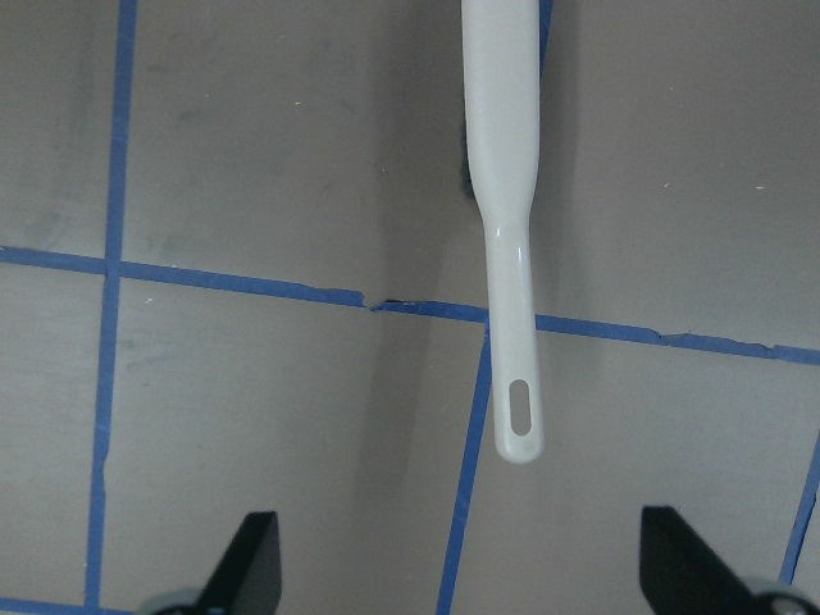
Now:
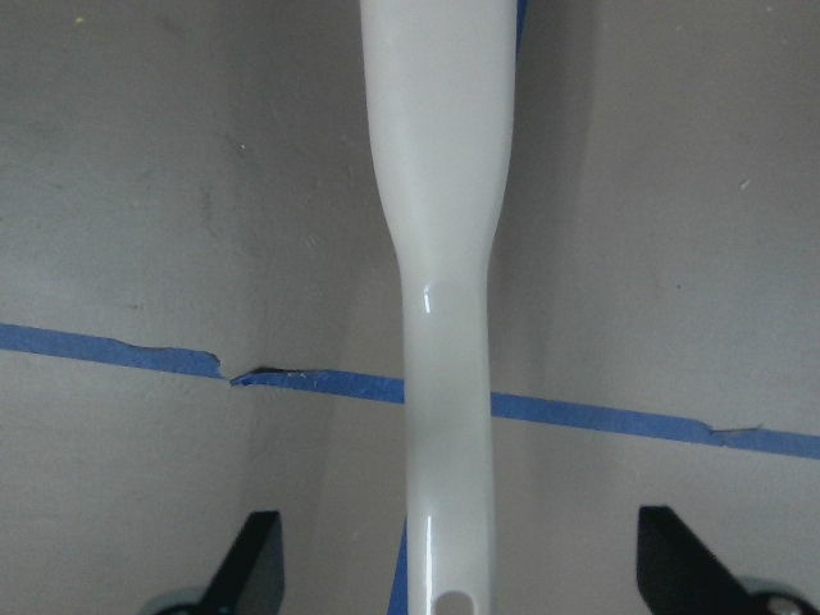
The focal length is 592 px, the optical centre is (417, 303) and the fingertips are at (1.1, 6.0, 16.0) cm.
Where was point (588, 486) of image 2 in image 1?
[587, 372]
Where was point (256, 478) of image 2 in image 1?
[383, 372]
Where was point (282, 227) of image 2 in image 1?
[403, 215]
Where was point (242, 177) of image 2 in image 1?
[382, 187]
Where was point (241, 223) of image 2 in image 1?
[380, 213]
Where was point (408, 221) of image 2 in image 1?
[487, 191]
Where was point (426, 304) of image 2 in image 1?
[498, 239]
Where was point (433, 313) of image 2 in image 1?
[503, 244]
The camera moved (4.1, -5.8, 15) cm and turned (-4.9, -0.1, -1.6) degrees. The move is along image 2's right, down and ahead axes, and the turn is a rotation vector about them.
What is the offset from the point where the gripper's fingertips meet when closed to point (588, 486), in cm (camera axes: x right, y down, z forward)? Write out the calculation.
Same point in image 1: (587, 372)
Lens distortion: small
With the camera's turn undone = (587, 372) rotated by (4.9, 0.1, 1.6) degrees = (586, 326)
Shift in y = 326 - 486 = -160 px
Pixels from centre = 326 - 303 = 23 px
Depth = (focal length * move down - pixels from centre * move ahead) / shift = (592 * (-5.8) - 23 * 15) / (-160) = (-3433.6 - 345) / (-160) = -3778.6 / (-160) = 23.6 cm
Right of the camera = (x - centre x) * depth / focal length = (588 - 417) * 23.6 / 592 = 6.8 cm
Down from the camera = (y - centre y) * depth / focal length = (486 - 303) * 23.6 / 592 = 7.3 cm
Offset = (right, down, depth) - fingertips = (6.8, 7.3, 23.6) - (1.1, 6.0, 16.0) = (5.7, 1.3, 7.6) cm
Between the fingers? no
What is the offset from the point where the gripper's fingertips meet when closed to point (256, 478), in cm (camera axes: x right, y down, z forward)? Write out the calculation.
Same point in image 1: (383, 372)
Lens distortion: small
With the camera's turn undone = (383, 372) rotated by (4.9, 0.1, 1.6) degrees = (383, 320)
Shift in y = 320 - 478 = -158 px
Pixels from centre = 320 - 303 = 17 px
Depth = (focal length * move down - pixels from centre * move ahead) / shift = (592 * (-5.8) - 17 * 15) / (-158) = (-3433.6 - 255) / (-158) = -3688.6 / (-158) = 23.3 cm
Right of the camera = (x - centre x) * depth / focal length = (256 - 417) * 23.3 / 592 = -6.3 cm
Down from the camera = (y - centre y) * depth / focal length = (478 - 303) * 23.3 / 592 = 6.9 cm
Offset = (right, down, depth) - fingertips = (-6.3, 6.9, 23.3) - (1.1, 6.0, 16.0) = (-7.4, 0.9, 7.3) cm
Between the fingers? no
